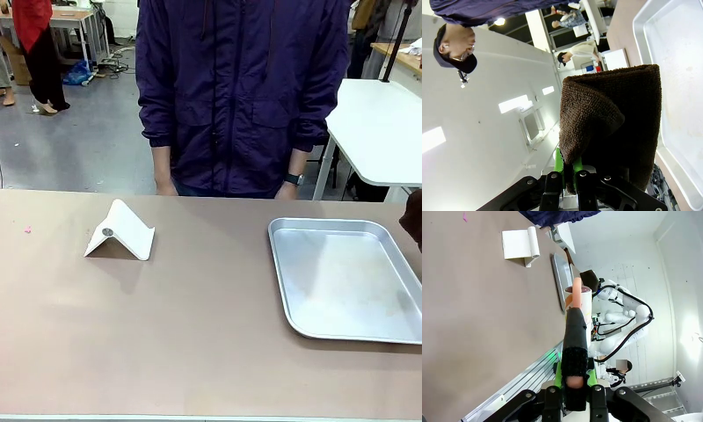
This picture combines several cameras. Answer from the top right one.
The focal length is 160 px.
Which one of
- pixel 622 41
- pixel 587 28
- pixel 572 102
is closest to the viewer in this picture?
pixel 572 102

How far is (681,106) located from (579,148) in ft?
0.846

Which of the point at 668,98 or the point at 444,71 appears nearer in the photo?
the point at 668,98

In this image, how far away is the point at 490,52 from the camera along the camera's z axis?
105.26 inches

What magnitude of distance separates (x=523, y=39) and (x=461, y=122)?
5.508m

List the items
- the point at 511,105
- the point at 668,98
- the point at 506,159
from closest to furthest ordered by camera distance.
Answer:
the point at 668,98
the point at 506,159
the point at 511,105

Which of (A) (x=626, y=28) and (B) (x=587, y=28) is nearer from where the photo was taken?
(A) (x=626, y=28)

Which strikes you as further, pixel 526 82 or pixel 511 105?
pixel 526 82

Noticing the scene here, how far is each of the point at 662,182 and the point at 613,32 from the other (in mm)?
934

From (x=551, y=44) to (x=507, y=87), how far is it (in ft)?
14.282

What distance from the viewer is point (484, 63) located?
245.5 cm

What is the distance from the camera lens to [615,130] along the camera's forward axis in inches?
4.51

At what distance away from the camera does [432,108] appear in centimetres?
138.9

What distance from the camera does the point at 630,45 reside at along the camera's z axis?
52.0 centimetres

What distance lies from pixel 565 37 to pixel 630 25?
6.626m

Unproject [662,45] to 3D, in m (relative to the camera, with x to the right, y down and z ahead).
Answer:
(0.205, -0.129, 0.263)

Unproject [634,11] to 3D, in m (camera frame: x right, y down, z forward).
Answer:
(0.196, -0.264, 0.346)

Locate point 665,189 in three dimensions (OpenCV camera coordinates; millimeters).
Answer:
(613, 478, 724)

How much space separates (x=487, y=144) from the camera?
83.40 inches

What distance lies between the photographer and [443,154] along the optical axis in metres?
1.393

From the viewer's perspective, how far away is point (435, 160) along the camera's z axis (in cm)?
126.7

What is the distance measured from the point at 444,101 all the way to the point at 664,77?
209.4 cm

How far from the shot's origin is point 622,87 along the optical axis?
0.359 feet
